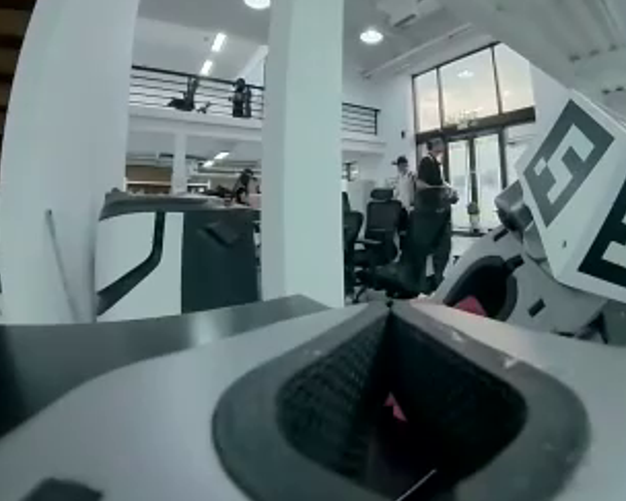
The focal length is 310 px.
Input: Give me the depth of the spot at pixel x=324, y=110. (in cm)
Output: 100.0 cm
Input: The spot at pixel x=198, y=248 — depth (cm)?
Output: 134.0 cm
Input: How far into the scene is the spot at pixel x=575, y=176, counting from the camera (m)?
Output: 0.105 m
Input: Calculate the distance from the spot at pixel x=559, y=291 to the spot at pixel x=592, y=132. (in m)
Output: 0.085 m
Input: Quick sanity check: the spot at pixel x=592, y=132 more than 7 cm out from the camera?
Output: yes
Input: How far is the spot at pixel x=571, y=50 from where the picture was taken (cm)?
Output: 214.5 cm
